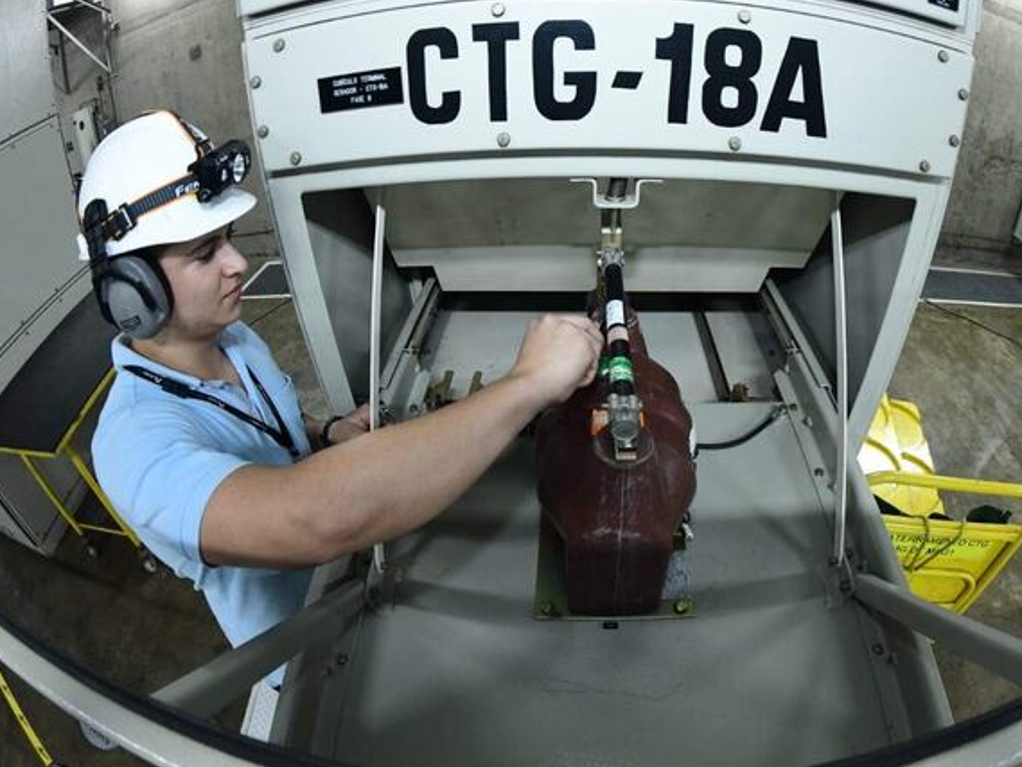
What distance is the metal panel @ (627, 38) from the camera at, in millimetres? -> around 1101 millimetres
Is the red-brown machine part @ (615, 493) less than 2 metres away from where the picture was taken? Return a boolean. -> true
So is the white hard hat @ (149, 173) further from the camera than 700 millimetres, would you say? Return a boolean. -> true
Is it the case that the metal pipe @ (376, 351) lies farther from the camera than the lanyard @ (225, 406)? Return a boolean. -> true
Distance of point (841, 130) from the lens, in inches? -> around 45.9 inches
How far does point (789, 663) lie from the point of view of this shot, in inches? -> around 47.8 inches
